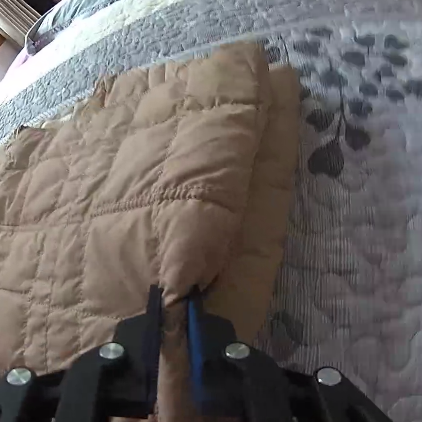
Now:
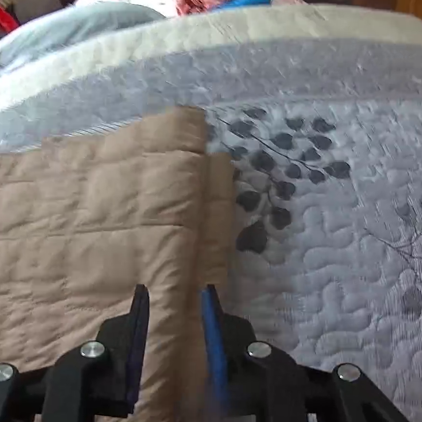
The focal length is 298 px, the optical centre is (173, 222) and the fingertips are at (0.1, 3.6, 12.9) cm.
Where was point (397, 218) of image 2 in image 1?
out of view
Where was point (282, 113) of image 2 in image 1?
[350, 32]
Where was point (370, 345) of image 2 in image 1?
out of view
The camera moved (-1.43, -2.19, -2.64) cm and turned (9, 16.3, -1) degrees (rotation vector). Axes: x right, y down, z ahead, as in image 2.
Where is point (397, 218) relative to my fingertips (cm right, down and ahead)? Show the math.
In image 1: out of view, so can't triangulate
Depth ≈ 19.4 cm
Right of the camera ≈ 18.3 cm
Down from the camera ≈ -0.3 cm
Offset = (right, down, depth) - fingertips = (18.3, -0.3, 19.4) - (0.1, 3.6, 12.9) = (18.2, -3.9, 6.5) cm
Between the fingers? no
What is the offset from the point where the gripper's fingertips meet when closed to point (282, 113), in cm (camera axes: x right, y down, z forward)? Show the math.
In image 1: (350, 32)
Lens distortion: too large to triangulate
Depth ≈ 28.0 cm
Right of the camera ≈ 11.3 cm
Down from the camera ≈ -11.3 cm
Offset = (right, down, depth) - fingertips = (11.3, -11.3, 28.0) - (0.1, 3.6, 12.9) = (11.2, -14.9, 15.1) cm
Between the fingers? no
